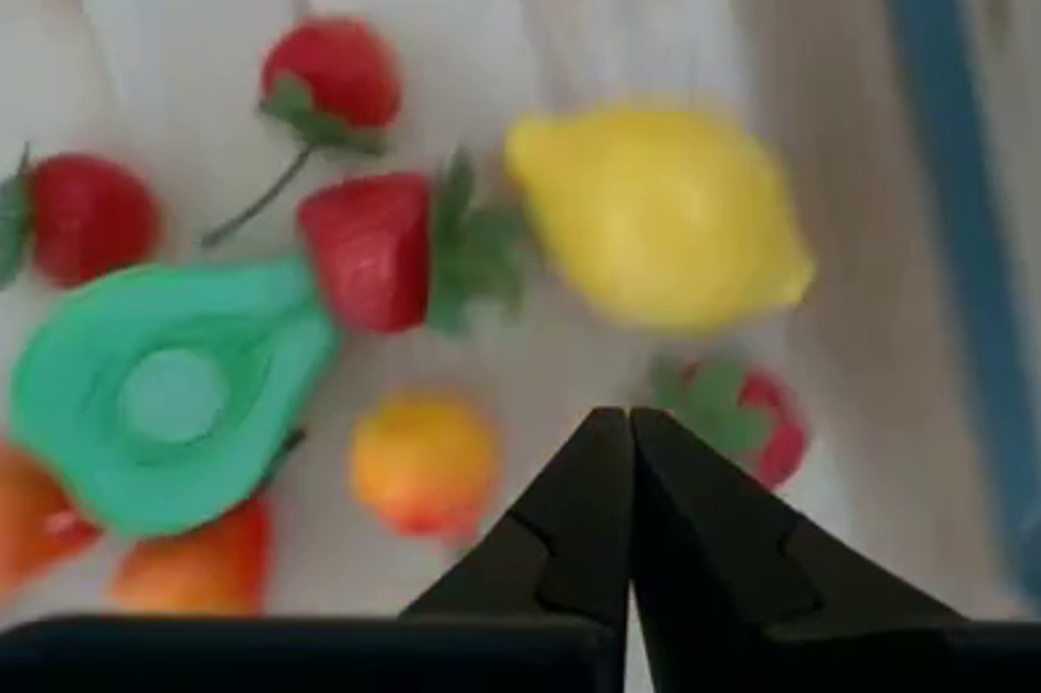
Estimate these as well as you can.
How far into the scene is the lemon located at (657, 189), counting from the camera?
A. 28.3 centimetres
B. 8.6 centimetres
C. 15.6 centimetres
C
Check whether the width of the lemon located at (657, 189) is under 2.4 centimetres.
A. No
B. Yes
A
